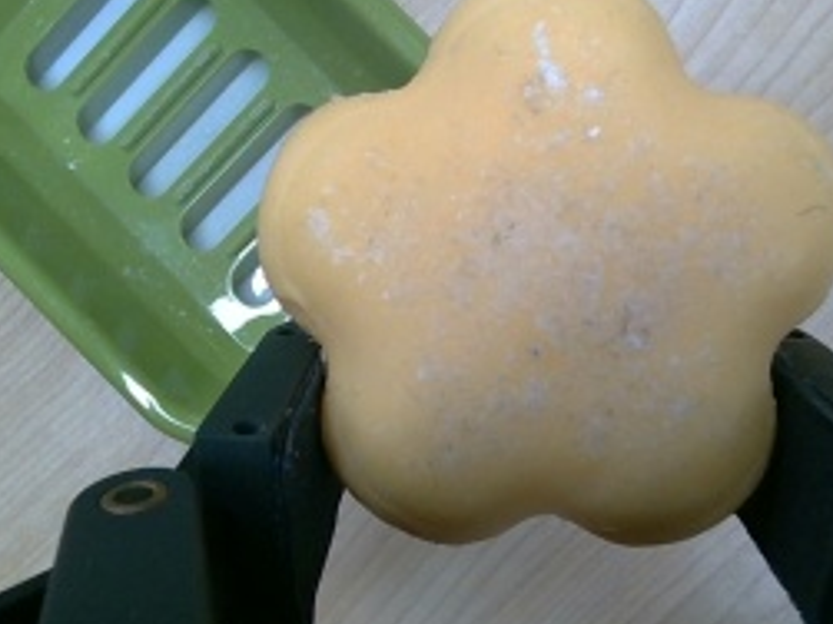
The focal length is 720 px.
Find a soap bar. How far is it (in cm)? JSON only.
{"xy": [559, 224], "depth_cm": 7.2}
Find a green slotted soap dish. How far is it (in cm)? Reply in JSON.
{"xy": [84, 91], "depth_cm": 16.7}
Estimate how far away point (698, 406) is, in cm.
7.5
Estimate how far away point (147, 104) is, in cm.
16.7
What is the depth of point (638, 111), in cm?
7.1
